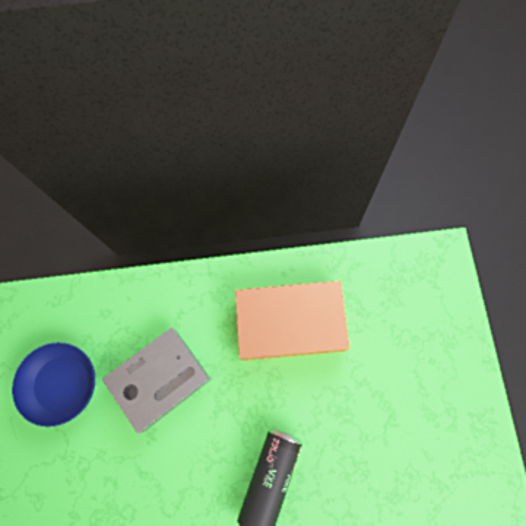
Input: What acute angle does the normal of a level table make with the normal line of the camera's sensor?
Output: 16°
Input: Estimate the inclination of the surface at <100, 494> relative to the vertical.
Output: 90°
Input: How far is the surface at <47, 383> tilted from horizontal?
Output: 0°
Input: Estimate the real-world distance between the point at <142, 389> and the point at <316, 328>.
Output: 0.271 m
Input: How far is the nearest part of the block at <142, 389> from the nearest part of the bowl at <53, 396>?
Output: 0.011 m
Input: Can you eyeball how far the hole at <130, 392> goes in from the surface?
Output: 0.027 m
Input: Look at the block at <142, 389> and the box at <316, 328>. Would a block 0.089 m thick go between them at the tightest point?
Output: no
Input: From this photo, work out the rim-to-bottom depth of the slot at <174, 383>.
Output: 0.011 m
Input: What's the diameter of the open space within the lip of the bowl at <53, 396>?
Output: 0.118 m
